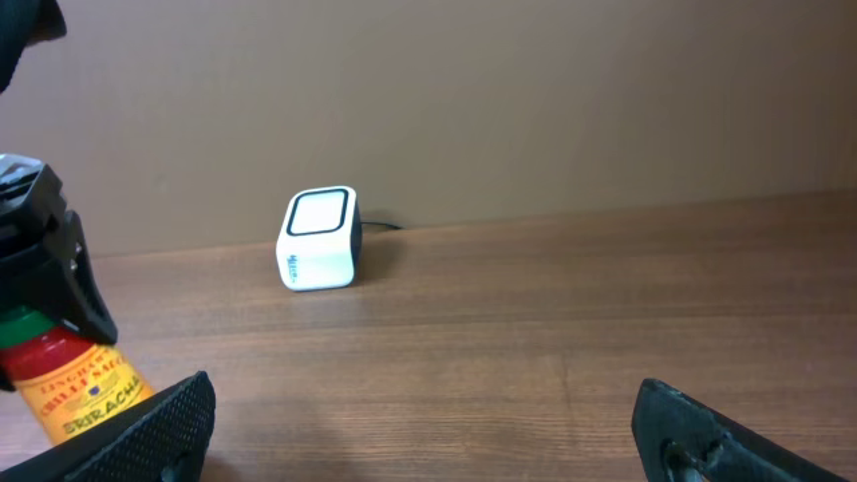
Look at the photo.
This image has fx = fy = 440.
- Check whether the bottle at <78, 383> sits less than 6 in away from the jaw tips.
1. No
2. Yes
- 1
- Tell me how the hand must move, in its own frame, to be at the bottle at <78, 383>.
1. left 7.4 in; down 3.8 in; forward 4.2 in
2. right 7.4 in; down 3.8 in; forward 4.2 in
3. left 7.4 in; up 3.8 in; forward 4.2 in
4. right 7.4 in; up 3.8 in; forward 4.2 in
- 1
